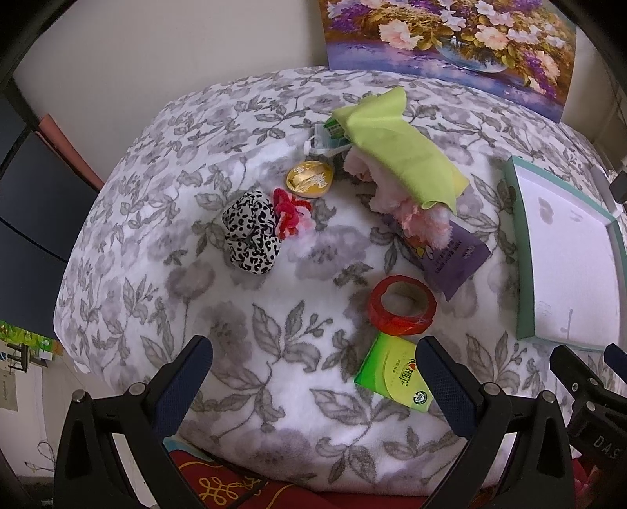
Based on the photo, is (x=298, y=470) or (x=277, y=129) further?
(x=277, y=129)

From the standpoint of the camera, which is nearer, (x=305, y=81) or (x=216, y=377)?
(x=216, y=377)

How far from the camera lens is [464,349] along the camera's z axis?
176 millimetres

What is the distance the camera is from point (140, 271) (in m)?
0.266

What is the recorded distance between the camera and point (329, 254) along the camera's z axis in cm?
23.1

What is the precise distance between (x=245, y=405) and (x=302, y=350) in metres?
0.076

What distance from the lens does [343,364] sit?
191mm

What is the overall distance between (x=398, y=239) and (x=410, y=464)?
0.702 ft

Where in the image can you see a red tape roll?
(403, 306)

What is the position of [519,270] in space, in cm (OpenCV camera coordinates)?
(22.1, 0.1, 18.6)

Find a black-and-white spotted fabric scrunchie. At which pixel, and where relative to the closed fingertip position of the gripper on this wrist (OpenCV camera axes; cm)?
(251, 238), offset (-5.6, -6.3, 8.6)

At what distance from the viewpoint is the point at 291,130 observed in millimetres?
315

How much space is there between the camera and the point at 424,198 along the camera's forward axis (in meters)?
0.121

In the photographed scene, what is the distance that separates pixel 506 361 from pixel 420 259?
137mm

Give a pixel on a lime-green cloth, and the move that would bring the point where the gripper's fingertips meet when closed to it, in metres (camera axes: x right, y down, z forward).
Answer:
[400,147], offset (0.065, -0.125, 0.023)

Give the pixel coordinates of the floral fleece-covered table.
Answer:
(243, 337)

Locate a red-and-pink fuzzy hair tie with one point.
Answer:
(292,217)

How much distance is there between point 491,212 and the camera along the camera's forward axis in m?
0.217

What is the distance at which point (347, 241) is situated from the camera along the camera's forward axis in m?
0.232

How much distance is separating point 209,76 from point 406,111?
0.546 meters

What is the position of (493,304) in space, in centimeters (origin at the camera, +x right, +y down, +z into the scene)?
(17.5, 3.4, 18.4)

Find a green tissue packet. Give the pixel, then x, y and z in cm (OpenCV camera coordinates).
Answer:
[394,378], at (6.1, 8.1, 15.8)

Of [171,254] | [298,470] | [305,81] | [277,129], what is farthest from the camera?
[305,81]
